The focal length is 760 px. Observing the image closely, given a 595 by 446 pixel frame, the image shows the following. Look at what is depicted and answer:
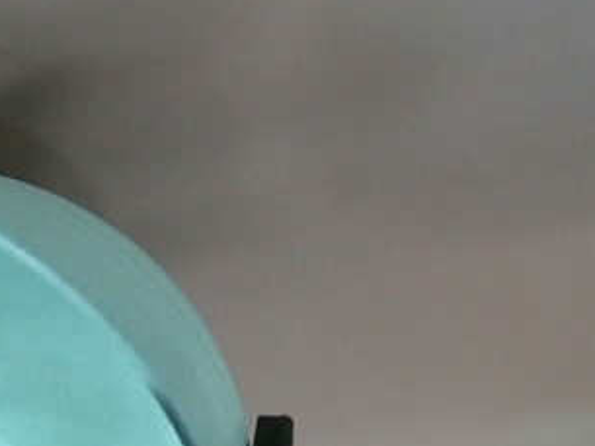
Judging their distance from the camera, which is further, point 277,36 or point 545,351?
point 545,351

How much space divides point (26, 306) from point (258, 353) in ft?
0.71

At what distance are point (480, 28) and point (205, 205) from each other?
14.8 cm

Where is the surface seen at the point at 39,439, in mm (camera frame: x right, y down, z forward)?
(-67, 56, 199)

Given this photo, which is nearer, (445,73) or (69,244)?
(69,244)

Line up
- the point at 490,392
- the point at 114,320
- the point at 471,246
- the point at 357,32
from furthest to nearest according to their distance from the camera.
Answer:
the point at 490,392
the point at 471,246
the point at 357,32
the point at 114,320

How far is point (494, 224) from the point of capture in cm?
35.5

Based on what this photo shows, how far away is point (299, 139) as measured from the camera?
0.34m

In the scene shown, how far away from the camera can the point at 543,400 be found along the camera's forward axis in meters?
0.40

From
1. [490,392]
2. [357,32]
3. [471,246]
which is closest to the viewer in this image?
[357,32]

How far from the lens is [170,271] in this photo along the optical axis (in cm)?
37.5

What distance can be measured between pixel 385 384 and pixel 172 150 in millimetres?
166

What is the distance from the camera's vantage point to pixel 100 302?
12.1cm

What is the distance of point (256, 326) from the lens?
1.272ft

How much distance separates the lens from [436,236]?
36.0 cm

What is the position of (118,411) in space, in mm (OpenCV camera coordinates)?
(-45, 47, 193)

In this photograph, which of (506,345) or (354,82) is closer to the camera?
(354,82)

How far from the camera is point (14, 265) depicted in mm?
182

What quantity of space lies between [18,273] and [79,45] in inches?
6.73

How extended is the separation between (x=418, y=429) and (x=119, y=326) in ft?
1.05

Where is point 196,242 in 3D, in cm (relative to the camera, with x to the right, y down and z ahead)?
(-4.9, 0.9, 36.7)

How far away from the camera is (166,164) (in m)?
0.35

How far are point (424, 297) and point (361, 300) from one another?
0.101ft
